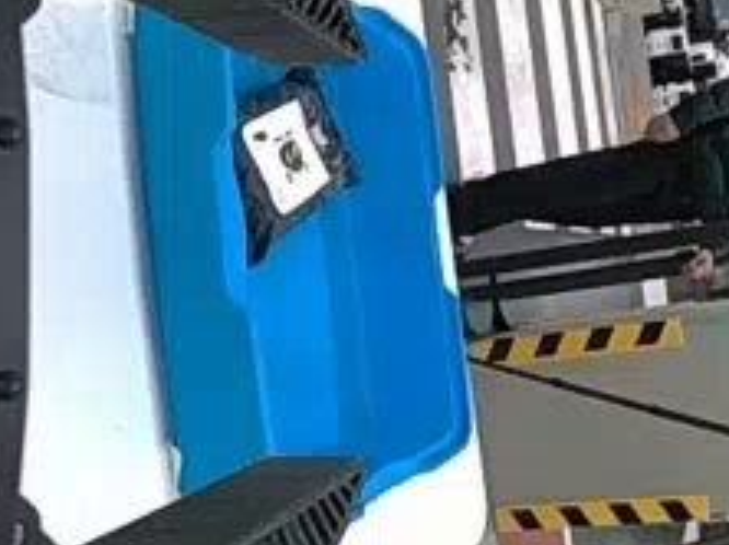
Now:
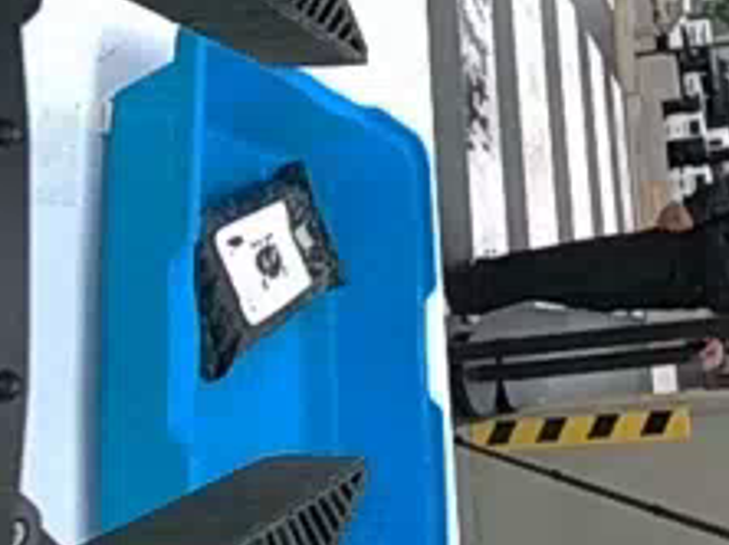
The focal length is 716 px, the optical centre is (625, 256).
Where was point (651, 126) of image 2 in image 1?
[633, 43]
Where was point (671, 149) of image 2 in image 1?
[654, 66]
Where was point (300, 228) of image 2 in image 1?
[315, 126]
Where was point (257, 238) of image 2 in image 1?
[279, 133]
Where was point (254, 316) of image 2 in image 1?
[283, 207]
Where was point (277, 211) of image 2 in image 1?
[293, 109]
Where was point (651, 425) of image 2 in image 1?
[645, 335]
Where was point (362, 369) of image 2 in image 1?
[380, 263]
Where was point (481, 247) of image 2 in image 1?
[468, 169]
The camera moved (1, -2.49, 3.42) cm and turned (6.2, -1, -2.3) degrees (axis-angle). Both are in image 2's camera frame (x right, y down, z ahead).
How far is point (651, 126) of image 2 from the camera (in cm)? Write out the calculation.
Same point in image 1: (633, 43)
Lens distortion: small
With the camera's turn undone = (633, 43) rotated by (-6.2, 1, 2.3) degrees = (652, 126)
Shift in x = 652 - 651 = 1 px, too small to triangulate
Depth by eye ≈ 738.2 cm
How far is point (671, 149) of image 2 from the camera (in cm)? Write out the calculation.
Same point in image 1: (654, 66)
Lens distortion: small
With the camera's turn undone = (654, 66) rotated by (-6.2, 1, 2.3) degrees = (672, 148)
Shift in x = 672 - 671 = 1 px, too small to triangulate
Depth by eye ≈ 745.3 cm
